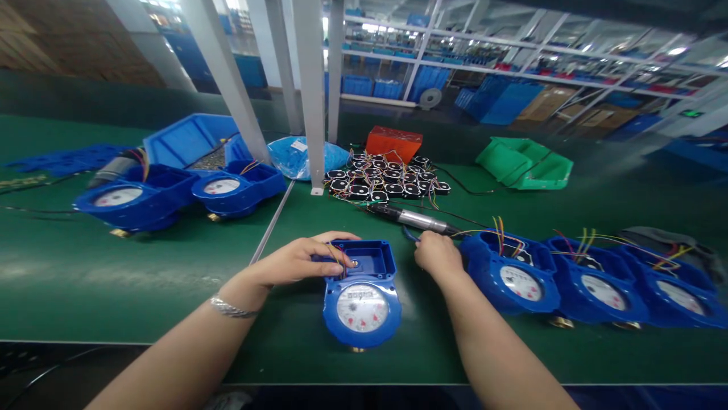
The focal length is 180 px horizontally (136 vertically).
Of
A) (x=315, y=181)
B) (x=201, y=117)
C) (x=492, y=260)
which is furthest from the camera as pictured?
(x=201, y=117)

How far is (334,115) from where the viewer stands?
59.8 cm

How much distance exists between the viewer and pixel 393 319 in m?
0.191

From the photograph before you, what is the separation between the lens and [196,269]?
0.950 ft

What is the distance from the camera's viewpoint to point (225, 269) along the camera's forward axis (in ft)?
0.974

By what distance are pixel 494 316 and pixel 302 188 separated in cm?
46.0

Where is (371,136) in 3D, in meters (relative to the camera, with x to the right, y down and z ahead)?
(0.049, -0.281, 0.551)

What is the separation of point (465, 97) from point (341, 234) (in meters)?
5.575

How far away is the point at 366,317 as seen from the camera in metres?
0.195

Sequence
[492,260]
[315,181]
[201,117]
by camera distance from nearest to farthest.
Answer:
1. [492,260]
2. [315,181]
3. [201,117]

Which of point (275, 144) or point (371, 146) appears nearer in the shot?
point (275, 144)

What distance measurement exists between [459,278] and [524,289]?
0.261ft

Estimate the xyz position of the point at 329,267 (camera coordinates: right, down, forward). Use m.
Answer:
(-0.031, 0.094, 0.206)

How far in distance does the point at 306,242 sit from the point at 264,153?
0.346 meters

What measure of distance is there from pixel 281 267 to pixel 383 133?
556 millimetres

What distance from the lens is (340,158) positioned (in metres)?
0.516

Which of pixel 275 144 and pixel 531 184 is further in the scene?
pixel 531 184

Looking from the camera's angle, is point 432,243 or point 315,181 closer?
point 432,243

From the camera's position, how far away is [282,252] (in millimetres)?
210

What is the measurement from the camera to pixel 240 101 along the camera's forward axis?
311 mm

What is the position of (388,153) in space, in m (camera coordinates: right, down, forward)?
(0.104, -0.221, 0.579)

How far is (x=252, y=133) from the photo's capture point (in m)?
0.374

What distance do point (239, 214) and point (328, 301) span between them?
300 millimetres
